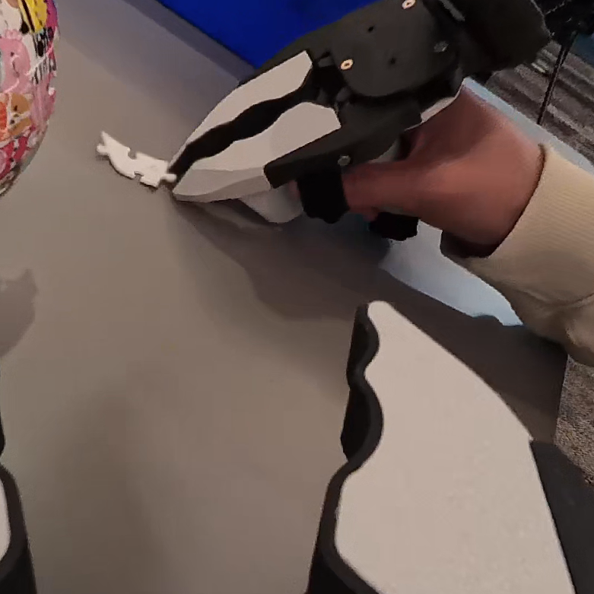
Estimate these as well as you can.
Estimate the distance from the camera to the spot at pixel (276,366).
Options: 6.4 centimeters | 62.0 centimeters | 13.6 centimeters | 29.1 centimeters
=> 29.1 centimeters
What's the length of the vector from the spot at pixel (286,169) to the spot at pixel (385,414)?
Options: 22.3 centimeters | 44.6 centimeters | 89.3 centimeters | 11.1 centimeters
=> 22.3 centimeters
I'd like the distance from the camera to the spot at pixel (385,414).
Options: 5.2 centimeters | 9.6 centimeters | 17.6 centimeters
=> 9.6 centimeters
How far is the spot at pixel (193,422) from me, looking through this camera?
Options: 73.2 centimeters | 24.6 centimeters | 126.2 centimeters | 42.4 centimeters
=> 24.6 centimeters
Could you work out the distance between the spot at pixel (193,422) and the spot at pixel (27,200)?
Options: 27.4 centimeters | 13.5 centimeters
=> 13.5 centimeters
Where along the depth axis is the spot at pixel (27,200), counting from the camera?
Options: 8.0 centimeters | 52.2 centimeters | 14.9 centimeters | 27.9 centimeters
=> 27.9 centimeters
What's the distance to the spot at pixel (286,169) from the camera position?
Options: 48.3 centimeters | 30.3 centimeters | 76.9 centimeters
=> 30.3 centimeters
Let me know the depth of the spot at pixel (113,292).
Options: 129.8 centimeters | 59.1 centimeters | 285.2 centimeters | 26.9 centimeters
=> 26.9 centimeters
